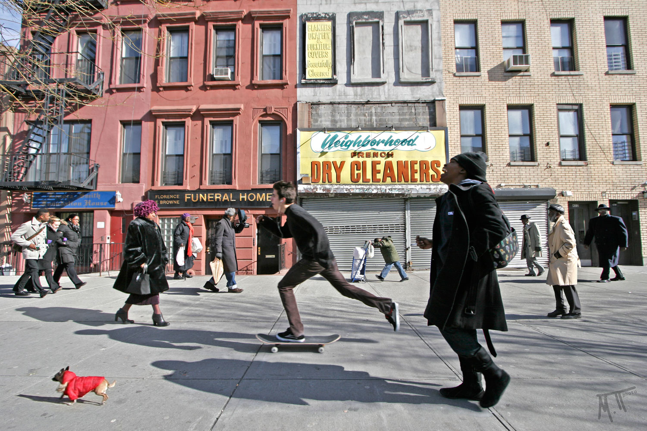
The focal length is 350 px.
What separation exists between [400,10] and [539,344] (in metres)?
12.7

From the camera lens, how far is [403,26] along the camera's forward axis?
42.3 ft

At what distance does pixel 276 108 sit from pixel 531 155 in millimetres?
9393

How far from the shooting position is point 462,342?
100.0 inches

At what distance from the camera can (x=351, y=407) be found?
2648 mm

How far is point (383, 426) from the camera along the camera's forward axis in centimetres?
240

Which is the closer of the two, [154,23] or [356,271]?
[356,271]

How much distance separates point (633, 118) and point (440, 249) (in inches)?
582

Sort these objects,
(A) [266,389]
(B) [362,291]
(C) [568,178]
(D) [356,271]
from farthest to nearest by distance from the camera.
(C) [568,178], (D) [356,271], (B) [362,291], (A) [266,389]

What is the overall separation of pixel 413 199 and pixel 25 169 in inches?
551

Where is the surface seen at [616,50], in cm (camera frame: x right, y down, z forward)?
(1080, -610, 1298)

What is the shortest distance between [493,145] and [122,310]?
12.4 metres

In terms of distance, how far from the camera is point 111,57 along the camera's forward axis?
13.3 metres

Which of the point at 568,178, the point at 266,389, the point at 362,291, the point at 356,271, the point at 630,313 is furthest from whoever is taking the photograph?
the point at 568,178

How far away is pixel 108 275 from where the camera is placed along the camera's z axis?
36.7 feet

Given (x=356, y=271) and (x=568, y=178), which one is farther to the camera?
(x=568, y=178)

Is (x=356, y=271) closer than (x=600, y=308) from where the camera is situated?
No

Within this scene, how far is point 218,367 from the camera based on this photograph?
3428 mm

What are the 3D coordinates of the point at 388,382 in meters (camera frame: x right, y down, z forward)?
(0.57, 1.46, 3.08)

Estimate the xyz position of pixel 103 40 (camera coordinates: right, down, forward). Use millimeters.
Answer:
(-8496, -6765, 13570)

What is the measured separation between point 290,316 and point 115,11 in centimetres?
1501

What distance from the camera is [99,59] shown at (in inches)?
523

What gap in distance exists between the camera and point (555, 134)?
41.2 ft
